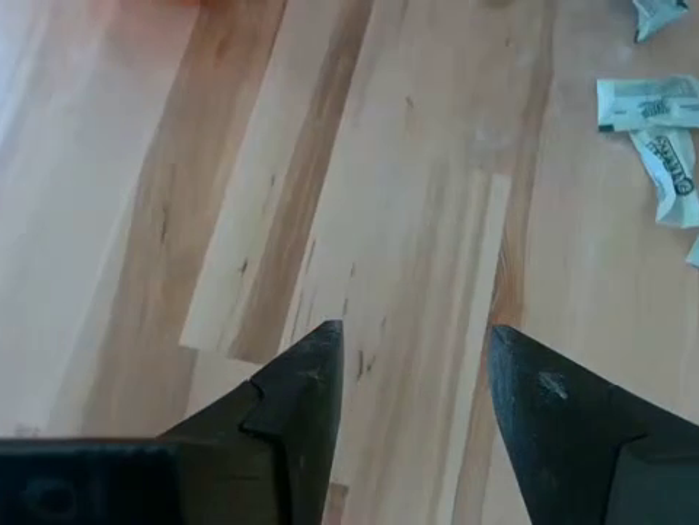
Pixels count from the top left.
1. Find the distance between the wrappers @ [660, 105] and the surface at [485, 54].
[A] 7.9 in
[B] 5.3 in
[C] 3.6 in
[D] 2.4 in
C
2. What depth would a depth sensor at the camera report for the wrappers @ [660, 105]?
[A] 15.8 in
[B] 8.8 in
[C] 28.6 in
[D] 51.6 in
B
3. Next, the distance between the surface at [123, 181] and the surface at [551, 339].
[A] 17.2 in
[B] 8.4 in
B
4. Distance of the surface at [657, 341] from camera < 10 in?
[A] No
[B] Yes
B
